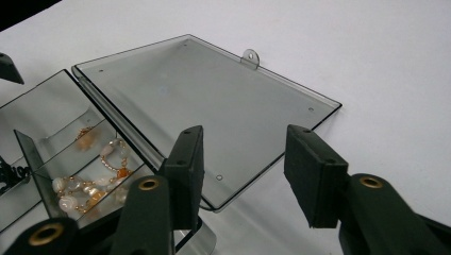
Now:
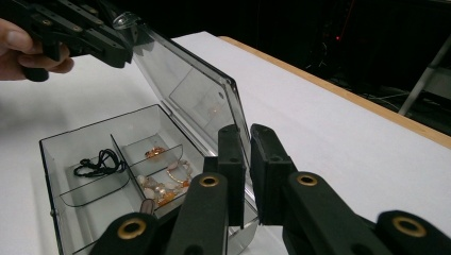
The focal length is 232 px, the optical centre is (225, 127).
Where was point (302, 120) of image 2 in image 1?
[286, 33]
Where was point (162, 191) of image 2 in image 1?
[92, 192]
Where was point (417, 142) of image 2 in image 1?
out of view
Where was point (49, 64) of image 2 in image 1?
out of view
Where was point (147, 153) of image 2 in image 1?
[76, 140]
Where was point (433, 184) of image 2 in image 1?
out of view
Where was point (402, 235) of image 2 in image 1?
on the gripper
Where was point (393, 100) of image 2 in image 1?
out of view
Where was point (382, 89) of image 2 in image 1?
out of view
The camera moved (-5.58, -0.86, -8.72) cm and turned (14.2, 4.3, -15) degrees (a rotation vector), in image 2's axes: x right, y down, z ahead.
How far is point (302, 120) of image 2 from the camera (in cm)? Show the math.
In image 1: (286, 33)
Lens distortion: small
Corrected for the turn = (286, 33) rotated by (-14.2, -4.3, 15) degrees = (278, 110)
Disparity in x = 278 - 302 = -24 px
Pixels from centre = 278 - 225 = 53 px
Depth = (focal length * move right - pixels from centre * move ahead) / disparity = (232 * (-5.58) - 53 * (-8.72)) / (-24) = (-1294.56 - (-462.16)) / (-24) = -832.4 / (-24) = 34.7 cm
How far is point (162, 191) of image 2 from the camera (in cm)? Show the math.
In image 1: (92, 192)
Lens distortion: small
Corrected for the turn = (92, 192) rotated by (-14.2, -4.3, 15) degrees = (32, 218)
Disparity in x = 32 - 162 = -130 px
Pixels from centre = 32 - 225 = -193 px
Depth = (focal length * move right - pixels from centre * move ahead) / disparity = (232 * (-5.58) - (-193) * (-8.72)) / (-130) = (-1294.56 - 1682.96) / (-130) = -2977.52 / (-130) = 22.9 cm
